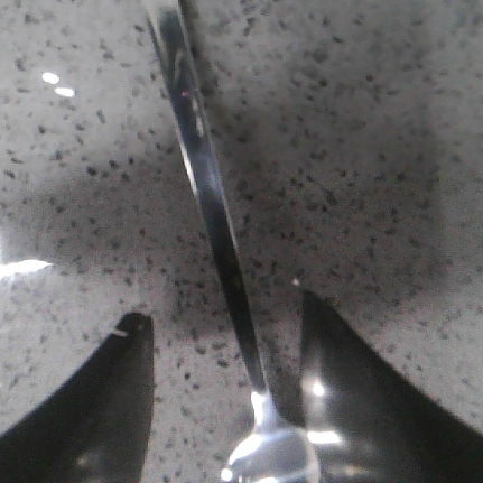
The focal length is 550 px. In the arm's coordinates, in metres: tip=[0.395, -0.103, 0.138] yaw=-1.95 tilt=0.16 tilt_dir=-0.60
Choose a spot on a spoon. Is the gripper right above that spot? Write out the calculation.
Spoon: pixel (277, 454)
Going straight down, the gripper lands at: (229, 303)
Gap right in the image ≈ 0.013 m
Gap up in the image ≈ -0.046 m
Image right, in the arm's axes = (cos(yaw), sin(yaw)) = (cos(-1.95), sin(-1.95)) = (-0.370, -0.929)
Image up, in the arm's axes = (-sin(yaw), cos(yaw)) = (0.929, -0.370)
Move = gap right * image right + gap up * image up = 0.013 * (-0.370, -0.929) + (-0.046) * (0.929, -0.370) = (-0.048, 0.005) m
Target = tip + move = (0.395, -0.103) + (-0.048, 0.005) = (0.347, -0.098) m
Length of the move = sqrt((-0.048)^2 + 0.005^2) = 0.048 m
Lined up (within 0.02 m)? 0.048 >= 0.02, so no
